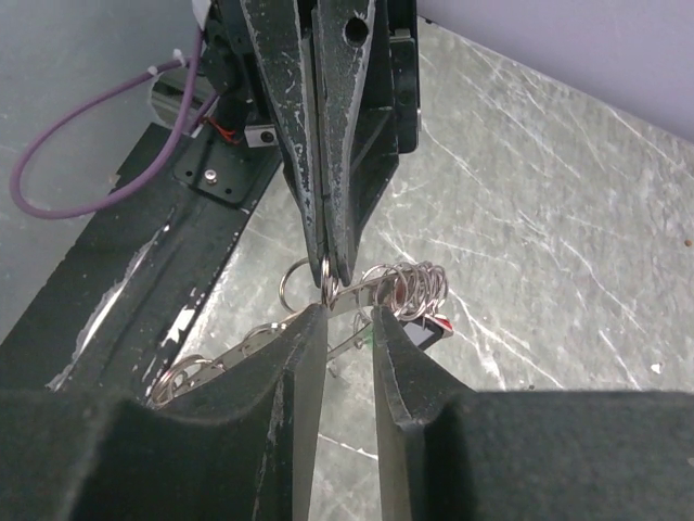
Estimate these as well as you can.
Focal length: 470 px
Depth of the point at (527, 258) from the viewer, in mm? 488
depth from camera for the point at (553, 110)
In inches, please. 22.7
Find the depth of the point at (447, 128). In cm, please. 53.5
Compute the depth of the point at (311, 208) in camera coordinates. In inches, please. 6.0
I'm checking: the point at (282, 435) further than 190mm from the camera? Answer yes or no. No.
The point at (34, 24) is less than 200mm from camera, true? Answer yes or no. No.
